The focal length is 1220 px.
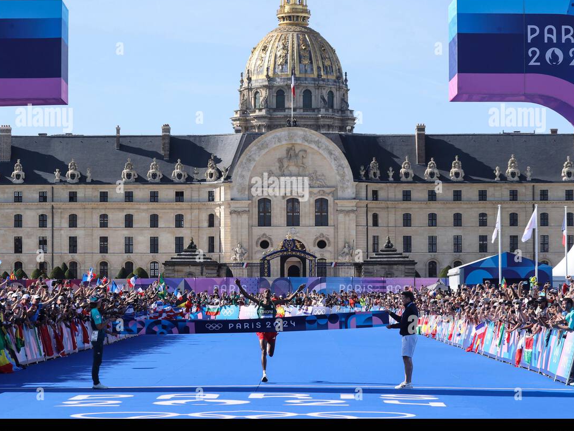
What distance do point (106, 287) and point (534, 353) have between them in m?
24.3

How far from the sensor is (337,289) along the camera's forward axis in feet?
252

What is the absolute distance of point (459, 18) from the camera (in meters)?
22.2

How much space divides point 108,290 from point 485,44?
30426 mm

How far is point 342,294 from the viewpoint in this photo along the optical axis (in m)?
67.7

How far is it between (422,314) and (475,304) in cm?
1342

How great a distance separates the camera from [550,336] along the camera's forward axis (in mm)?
25384

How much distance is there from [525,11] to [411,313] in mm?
5860

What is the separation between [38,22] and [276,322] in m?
7.48

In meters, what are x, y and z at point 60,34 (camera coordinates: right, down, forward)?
(-4.21, -3.35, 22.65)

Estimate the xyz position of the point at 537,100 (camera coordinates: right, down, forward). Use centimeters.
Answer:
(462, -211, 2254)

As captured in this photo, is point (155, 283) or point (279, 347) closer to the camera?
point (279, 347)

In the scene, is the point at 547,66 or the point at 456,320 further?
the point at 456,320

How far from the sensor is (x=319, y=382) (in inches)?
934

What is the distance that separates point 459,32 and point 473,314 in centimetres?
1556

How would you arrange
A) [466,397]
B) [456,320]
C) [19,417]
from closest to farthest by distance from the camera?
[19,417]
[466,397]
[456,320]

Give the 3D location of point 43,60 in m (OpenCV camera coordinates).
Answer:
(-4.52, -2.87, 22.62)

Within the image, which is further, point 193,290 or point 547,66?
point 193,290

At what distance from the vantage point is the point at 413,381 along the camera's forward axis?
78.9 feet

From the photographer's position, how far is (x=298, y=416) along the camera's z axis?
17.4 m

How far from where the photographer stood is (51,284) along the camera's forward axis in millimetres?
64501
